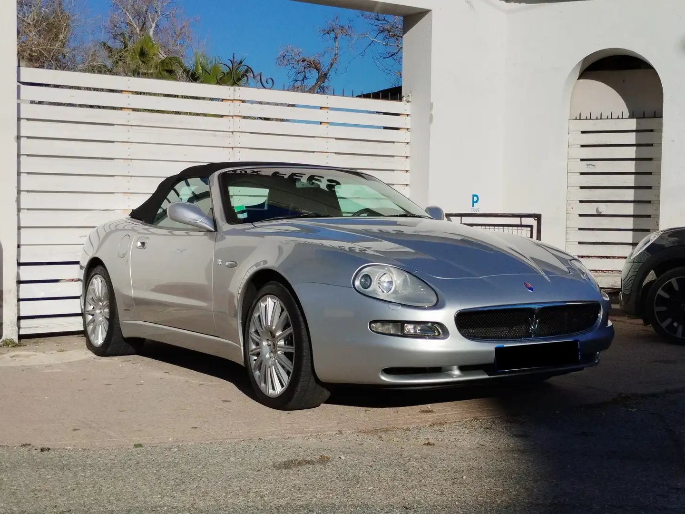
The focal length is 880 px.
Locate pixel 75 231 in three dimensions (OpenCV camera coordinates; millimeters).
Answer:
(-2650, -253, 8754)

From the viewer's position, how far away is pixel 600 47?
445 inches

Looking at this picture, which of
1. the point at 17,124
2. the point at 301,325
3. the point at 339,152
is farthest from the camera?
the point at 339,152

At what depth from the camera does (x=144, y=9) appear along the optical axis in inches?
1311

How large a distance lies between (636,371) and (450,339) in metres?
2.56

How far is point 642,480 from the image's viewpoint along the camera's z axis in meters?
3.68

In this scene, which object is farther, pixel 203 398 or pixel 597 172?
pixel 597 172

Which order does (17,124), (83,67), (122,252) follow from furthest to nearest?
1. (83,67)
2. (17,124)
3. (122,252)

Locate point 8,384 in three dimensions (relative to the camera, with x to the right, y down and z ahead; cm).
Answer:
(-234, 89, 616)

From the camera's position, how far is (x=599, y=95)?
12286mm

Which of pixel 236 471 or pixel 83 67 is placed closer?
pixel 236 471

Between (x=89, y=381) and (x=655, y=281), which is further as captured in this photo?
(x=655, y=281)

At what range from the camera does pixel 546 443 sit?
14.2ft

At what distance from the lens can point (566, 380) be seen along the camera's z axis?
609 cm

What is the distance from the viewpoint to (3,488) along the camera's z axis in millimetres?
3647

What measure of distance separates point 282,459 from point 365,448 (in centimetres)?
43

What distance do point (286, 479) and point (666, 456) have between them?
1769 millimetres

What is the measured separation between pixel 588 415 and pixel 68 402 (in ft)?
10.3

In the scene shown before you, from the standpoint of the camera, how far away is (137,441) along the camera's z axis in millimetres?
4463

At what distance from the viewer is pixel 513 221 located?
37.4ft

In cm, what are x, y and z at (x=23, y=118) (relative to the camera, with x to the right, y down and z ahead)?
(-305, -133, 842)

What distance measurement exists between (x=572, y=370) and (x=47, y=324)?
217 inches

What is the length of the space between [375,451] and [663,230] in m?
5.03
